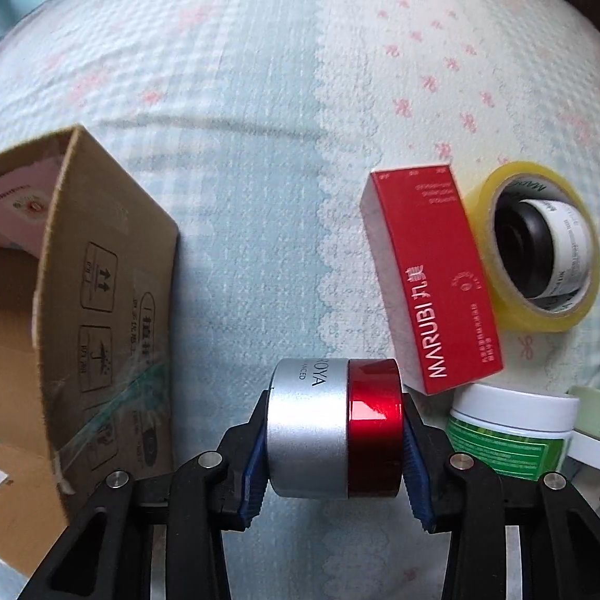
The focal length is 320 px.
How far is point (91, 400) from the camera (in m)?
0.079
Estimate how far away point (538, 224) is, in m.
0.129
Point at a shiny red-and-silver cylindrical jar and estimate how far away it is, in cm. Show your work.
Pixel: (333, 428)
Opposite edges: (266, 429), (403, 429)
Size in pixels = 403 - 266 = 137 px
True size ≈ 4.2 cm
Depth = focal length · true size / size in pixels = 320 · 4.2 / 137 = 9.8 cm
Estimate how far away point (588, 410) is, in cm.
14.0
